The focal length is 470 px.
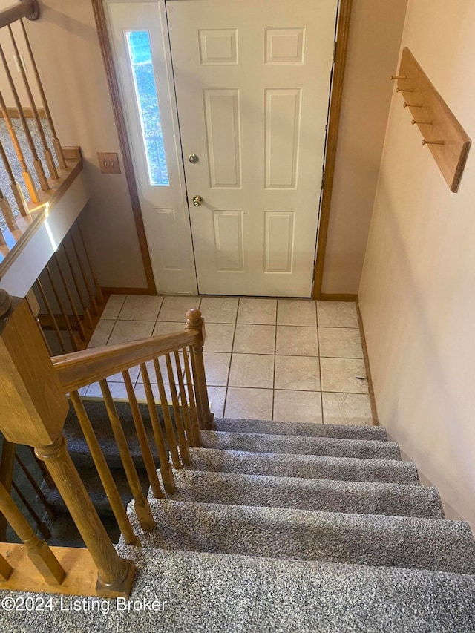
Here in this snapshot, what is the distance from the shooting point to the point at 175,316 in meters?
3.59

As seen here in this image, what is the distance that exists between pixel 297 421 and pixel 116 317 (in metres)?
1.63

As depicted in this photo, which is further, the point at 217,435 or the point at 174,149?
the point at 174,149

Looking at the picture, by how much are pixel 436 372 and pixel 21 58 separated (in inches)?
107

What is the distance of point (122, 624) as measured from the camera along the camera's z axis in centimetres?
105

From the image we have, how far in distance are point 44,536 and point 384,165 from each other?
117 inches

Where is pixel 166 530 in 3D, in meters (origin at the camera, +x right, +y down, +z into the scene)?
(-0.21, 0.65, 1.41)

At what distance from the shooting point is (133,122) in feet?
9.66

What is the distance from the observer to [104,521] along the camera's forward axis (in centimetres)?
280

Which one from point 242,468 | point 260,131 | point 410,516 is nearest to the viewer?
point 410,516

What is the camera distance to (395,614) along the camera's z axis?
1.05 meters

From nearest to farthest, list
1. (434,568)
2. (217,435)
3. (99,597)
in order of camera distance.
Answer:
(99,597) < (434,568) < (217,435)

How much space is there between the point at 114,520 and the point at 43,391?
230 centimetres

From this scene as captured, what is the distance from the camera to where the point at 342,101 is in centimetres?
279

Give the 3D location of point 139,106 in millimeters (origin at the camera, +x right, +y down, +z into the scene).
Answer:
(-610, -1304, 2902)

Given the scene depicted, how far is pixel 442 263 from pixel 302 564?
1153 millimetres

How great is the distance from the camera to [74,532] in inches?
109

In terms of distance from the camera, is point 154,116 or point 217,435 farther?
point 154,116

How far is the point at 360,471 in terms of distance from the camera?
1942 millimetres

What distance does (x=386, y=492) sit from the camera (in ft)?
5.52

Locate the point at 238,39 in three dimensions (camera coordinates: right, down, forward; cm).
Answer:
(1, -156, 263)

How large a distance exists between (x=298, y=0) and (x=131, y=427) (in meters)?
2.52
